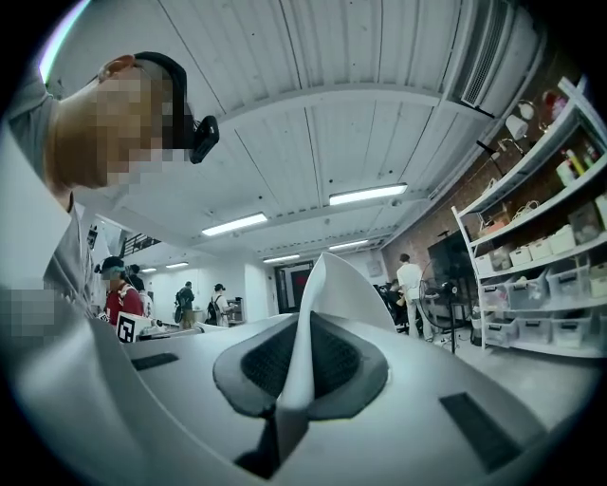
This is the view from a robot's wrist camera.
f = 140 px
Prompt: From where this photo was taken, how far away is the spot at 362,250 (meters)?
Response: roughly 4.96 meters

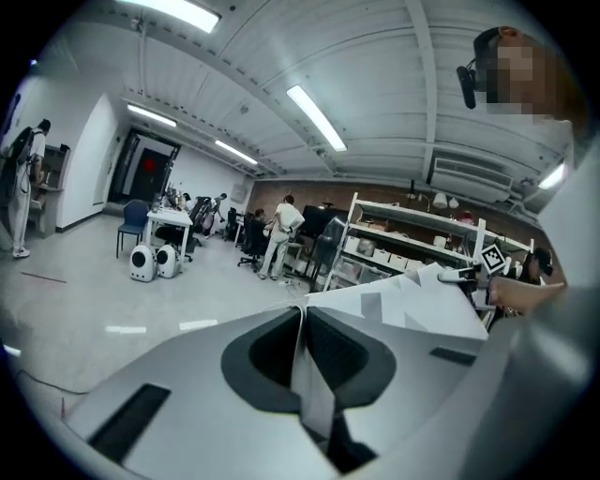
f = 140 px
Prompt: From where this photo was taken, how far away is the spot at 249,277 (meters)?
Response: roughly 2.18 meters

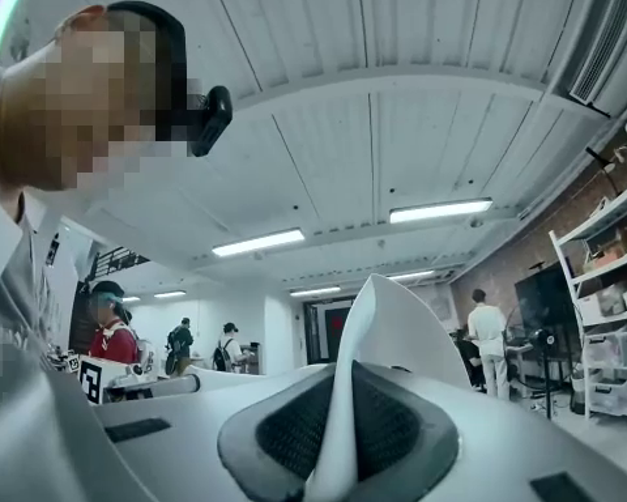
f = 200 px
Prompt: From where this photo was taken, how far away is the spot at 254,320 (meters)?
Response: roughly 4.04 meters

